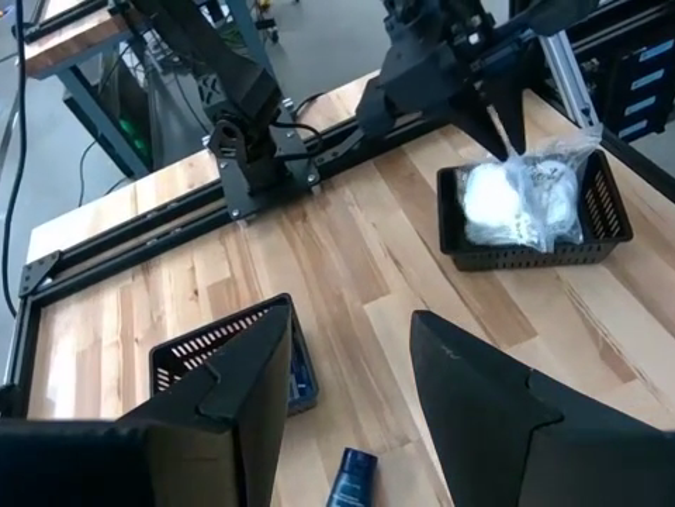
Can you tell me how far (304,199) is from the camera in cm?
60.2

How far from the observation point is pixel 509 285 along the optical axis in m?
0.453

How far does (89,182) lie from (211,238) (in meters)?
2.212

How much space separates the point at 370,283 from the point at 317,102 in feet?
1.181

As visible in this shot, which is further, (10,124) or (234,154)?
(10,124)

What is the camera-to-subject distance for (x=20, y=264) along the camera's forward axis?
2.138 metres

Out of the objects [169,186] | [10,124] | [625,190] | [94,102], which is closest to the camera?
[625,190]

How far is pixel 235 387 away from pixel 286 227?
0.518m

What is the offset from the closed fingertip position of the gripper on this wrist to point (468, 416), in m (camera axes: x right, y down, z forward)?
(0.018, 0.007, -0.034)

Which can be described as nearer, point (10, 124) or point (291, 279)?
point (291, 279)

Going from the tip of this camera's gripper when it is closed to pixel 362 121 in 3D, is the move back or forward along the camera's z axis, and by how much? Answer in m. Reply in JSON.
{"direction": "forward", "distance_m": 0.280}

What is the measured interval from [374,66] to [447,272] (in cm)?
207.0

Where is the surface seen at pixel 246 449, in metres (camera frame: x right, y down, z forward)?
(-0.013, 0.028, 0.064)

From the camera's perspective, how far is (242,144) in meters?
0.531

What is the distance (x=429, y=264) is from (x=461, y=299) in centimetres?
5.5

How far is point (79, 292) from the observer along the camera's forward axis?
0.608 metres

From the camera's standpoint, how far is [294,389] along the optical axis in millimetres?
404

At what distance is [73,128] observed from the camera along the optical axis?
9.396ft

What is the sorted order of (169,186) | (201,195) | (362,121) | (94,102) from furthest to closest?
(94,102) → (169,186) → (201,195) → (362,121)

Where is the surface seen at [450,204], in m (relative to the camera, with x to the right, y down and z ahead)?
(0.120, -0.052, 0.497)

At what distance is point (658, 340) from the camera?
0.388 meters

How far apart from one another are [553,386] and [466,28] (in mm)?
295

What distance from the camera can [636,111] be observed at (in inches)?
27.66

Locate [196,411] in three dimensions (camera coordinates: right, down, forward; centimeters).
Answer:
(-1.9, 2.1, 5.9)

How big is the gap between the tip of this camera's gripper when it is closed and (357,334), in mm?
358

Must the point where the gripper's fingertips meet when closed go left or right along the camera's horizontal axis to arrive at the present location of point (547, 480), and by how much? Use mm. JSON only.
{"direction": "right", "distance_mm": 22}

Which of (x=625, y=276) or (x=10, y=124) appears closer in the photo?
(x=625, y=276)
